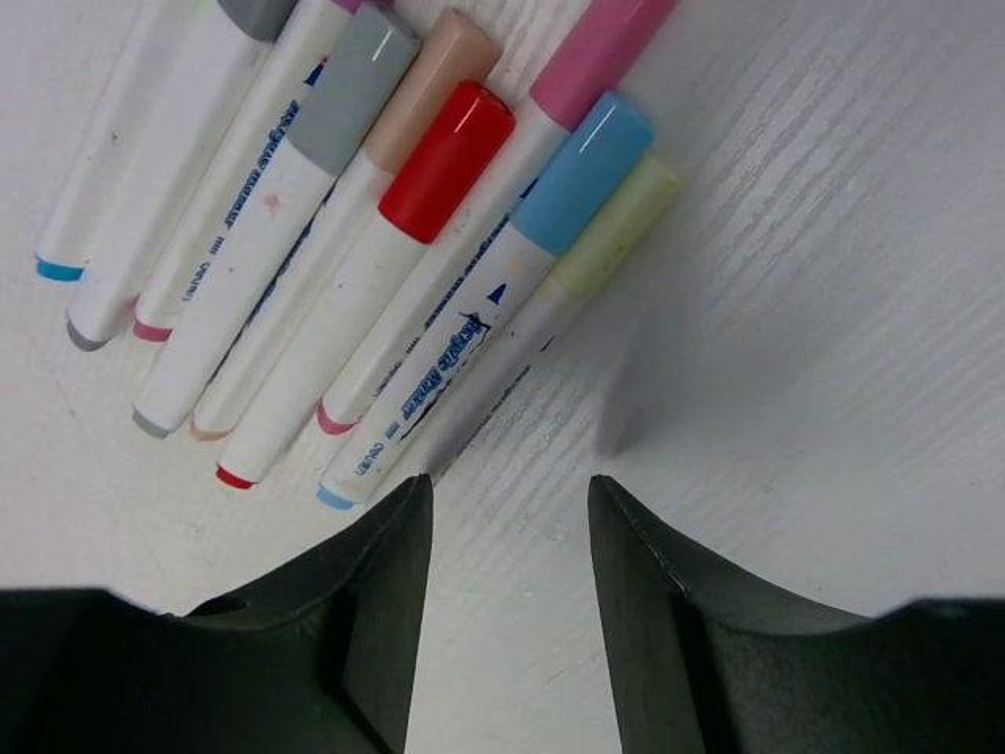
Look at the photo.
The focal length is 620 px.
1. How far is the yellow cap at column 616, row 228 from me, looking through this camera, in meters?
I'd estimate 0.13 m.
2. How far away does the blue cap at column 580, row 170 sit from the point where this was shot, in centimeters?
The camera is 12 cm from the blue cap at column 580, row 170.
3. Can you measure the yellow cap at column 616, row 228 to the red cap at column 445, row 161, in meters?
I get 0.04 m.
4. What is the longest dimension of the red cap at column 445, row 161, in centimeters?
Estimated 3 cm.
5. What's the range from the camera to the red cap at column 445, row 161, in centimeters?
Around 12 cm.
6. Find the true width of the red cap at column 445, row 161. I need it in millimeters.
Maybe 13 mm.
